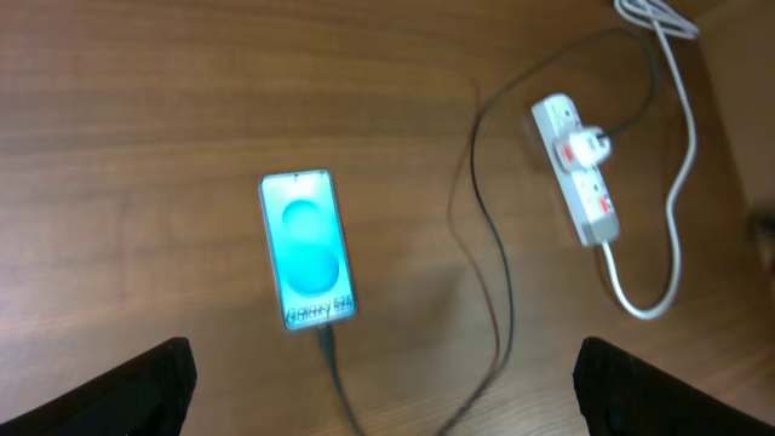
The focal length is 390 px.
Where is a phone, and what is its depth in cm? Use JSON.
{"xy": [305, 235], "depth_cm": 37.9}
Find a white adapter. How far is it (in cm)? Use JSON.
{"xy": [579, 177], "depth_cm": 51.6}
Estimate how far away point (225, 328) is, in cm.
34.3
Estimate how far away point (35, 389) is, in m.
0.286
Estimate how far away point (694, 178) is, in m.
0.662
